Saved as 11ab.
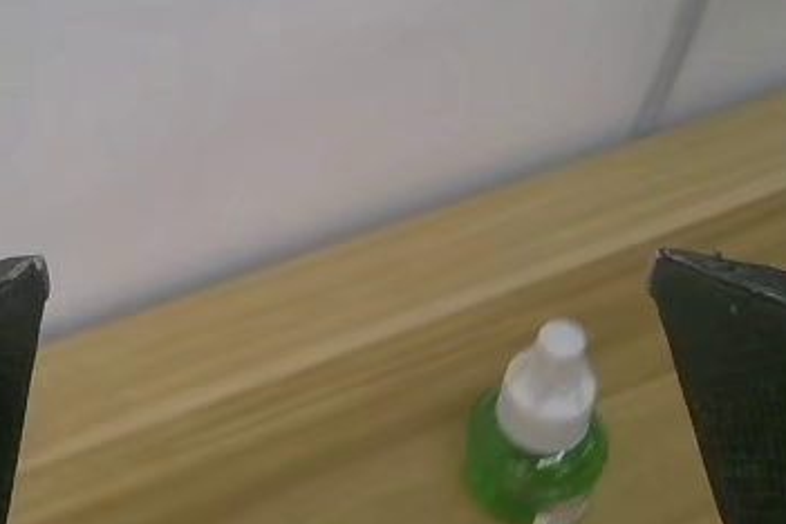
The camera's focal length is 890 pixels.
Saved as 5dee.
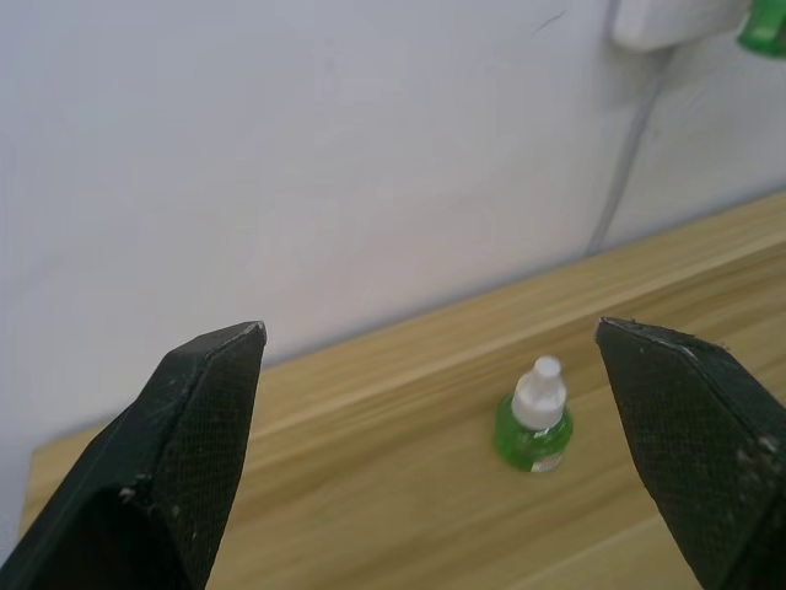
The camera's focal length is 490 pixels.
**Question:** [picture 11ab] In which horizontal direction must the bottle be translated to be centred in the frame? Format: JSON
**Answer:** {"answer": "left"}

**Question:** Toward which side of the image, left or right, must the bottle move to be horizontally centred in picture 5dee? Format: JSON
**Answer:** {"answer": "left"}

